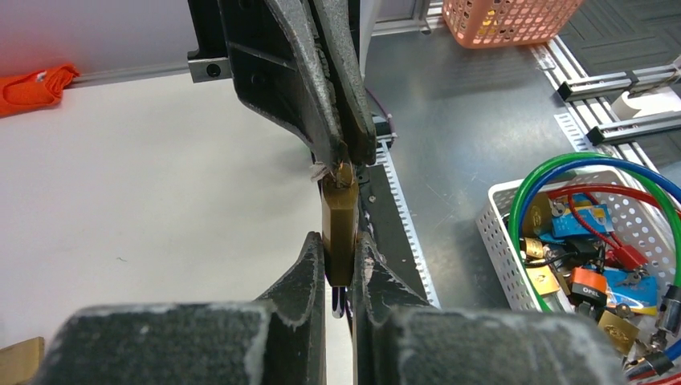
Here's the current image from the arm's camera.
Query: What's the spatial distance between pixel column 244, row 26 and pixel column 240, row 285? Use centimeters. Answer in a sentence.
Result: The estimated distance from pixel column 240, row 285 to pixel column 244, row 26 is 43 cm.
Query: What's the camera's distance to pixel column 520, row 190? Use centimeters. Answer in a sentence.
Result: Judging by eye, pixel column 520, row 190 is 48 cm from the camera.
Query: Of the two, pixel column 42, row 318 and pixel column 323, row 104, which is closest to the camera? Answer in a sentence.
Result: In this photo, of pixel column 42, row 318 and pixel column 323, row 104, the one closer to the camera is pixel column 323, row 104.
Query: Work out whether pixel column 176, row 275 or pixel column 244, row 26 is the more distant one. Answer in a sentence.
Result: In this photo, of pixel column 176, row 275 and pixel column 244, row 26, the more distant one is pixel column 176, row 275.
